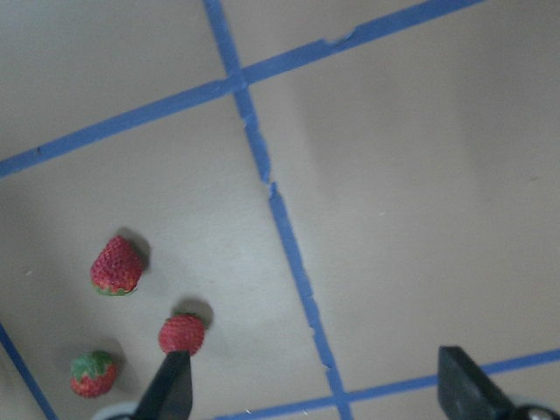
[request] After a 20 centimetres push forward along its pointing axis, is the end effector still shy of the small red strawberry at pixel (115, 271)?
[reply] no
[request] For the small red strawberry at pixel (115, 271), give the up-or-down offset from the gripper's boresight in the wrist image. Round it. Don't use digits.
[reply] up: one centimetre
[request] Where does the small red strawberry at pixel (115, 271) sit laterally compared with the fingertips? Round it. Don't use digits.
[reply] left: twelve centimetres
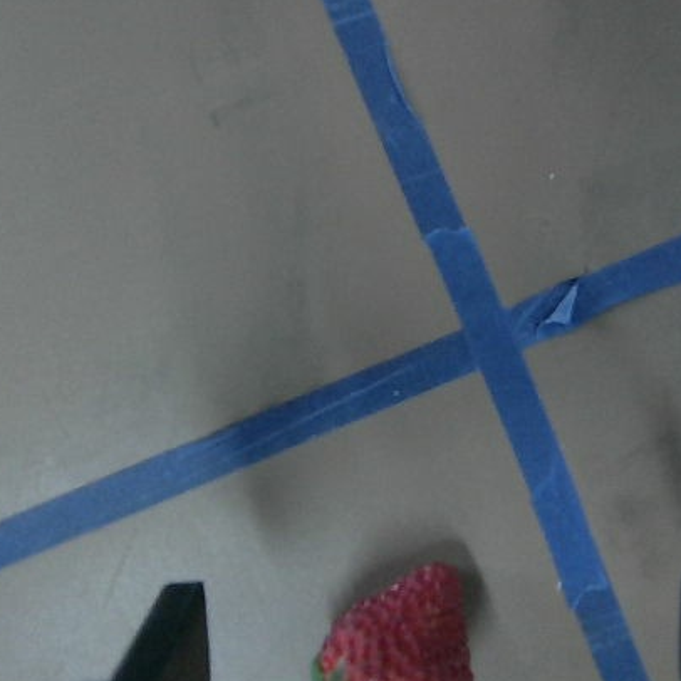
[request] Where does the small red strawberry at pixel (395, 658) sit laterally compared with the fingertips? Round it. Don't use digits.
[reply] left: one centimetre
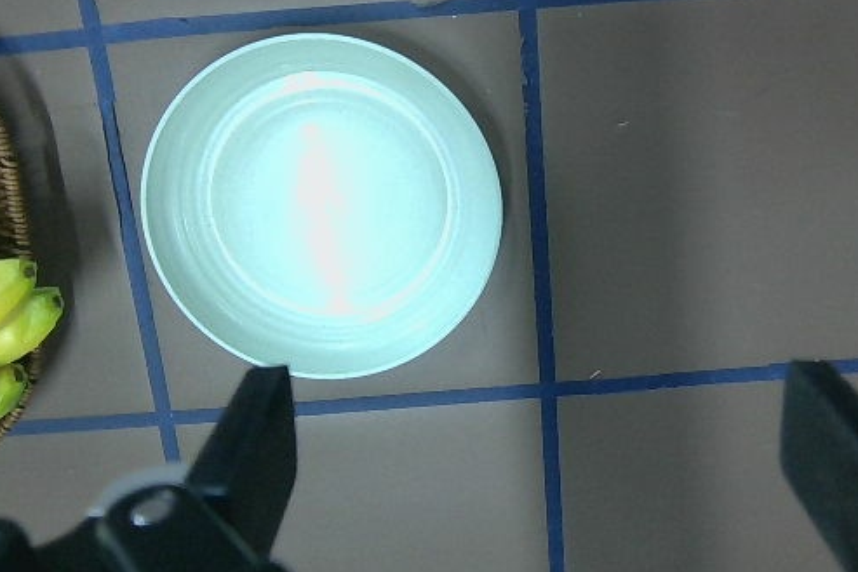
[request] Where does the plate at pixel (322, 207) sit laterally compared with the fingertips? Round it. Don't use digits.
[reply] left: eleven centimetres
